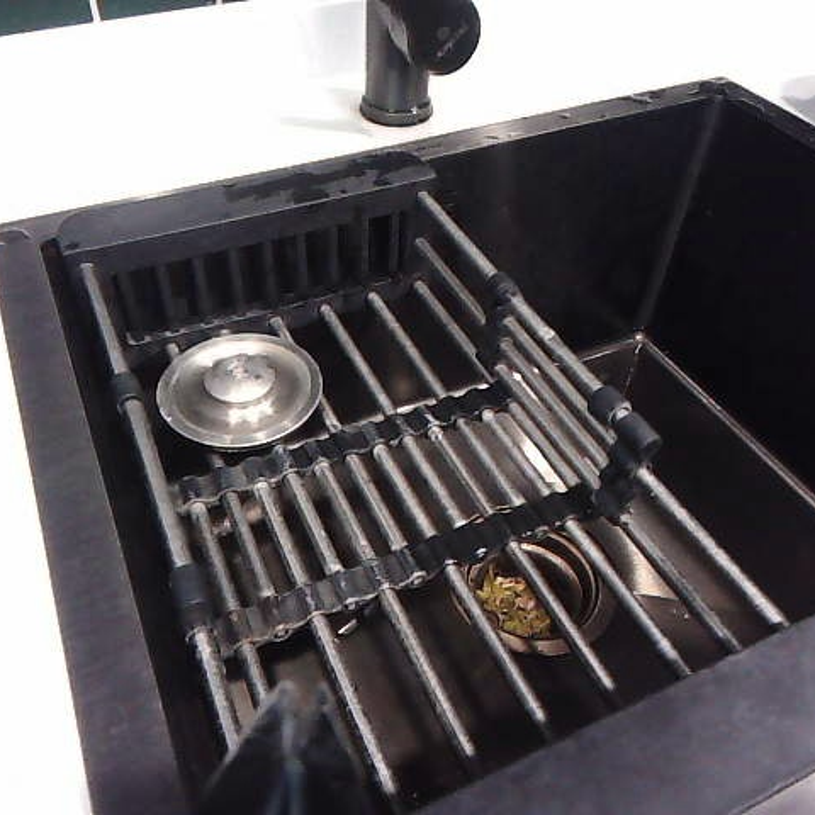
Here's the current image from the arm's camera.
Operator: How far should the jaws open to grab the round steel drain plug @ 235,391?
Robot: About 86 millimeters.
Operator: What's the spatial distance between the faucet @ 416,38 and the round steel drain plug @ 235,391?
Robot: About 213 millimeters.
